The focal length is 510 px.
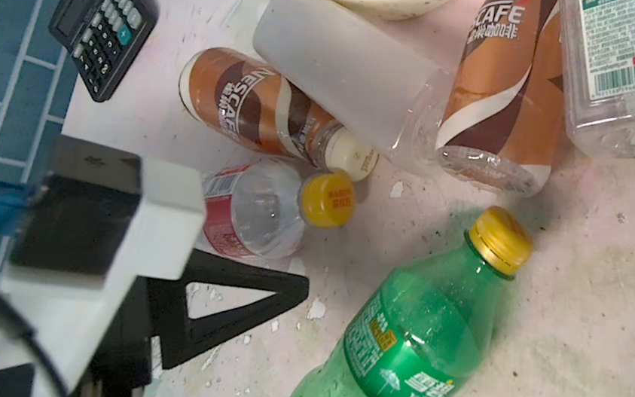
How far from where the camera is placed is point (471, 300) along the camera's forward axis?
236mm

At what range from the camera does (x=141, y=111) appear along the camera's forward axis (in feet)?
2.05

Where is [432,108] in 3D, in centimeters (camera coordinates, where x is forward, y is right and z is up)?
(26.0, 6.0, 4.3)

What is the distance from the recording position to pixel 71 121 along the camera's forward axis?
2.488ft

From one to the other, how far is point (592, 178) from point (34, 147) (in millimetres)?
756

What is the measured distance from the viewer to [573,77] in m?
0.19

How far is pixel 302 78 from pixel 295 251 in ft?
0.40

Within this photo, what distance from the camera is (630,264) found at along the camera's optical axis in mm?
216

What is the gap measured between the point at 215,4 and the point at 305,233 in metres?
0.28

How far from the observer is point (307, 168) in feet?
1.30

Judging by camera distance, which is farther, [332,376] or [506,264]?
[332,376]

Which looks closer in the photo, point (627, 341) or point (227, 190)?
point (627, 341)

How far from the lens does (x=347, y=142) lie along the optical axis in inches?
12.96

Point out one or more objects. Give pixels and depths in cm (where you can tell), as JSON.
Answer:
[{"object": "small red-labelled bottle", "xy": [259, 216], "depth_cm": 35.2}, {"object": "brown coffee bottle", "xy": [500, 55], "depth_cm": 22.0}, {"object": "clear bottle", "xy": [631, 16]}]

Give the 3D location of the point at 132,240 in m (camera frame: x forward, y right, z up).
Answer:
(0.205, -0.058, -0.012)

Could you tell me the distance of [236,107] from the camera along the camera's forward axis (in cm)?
38.0

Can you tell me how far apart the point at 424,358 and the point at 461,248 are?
50 mm

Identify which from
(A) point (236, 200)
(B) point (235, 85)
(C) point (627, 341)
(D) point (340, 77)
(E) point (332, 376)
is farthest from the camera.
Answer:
(B) point (235, 85)
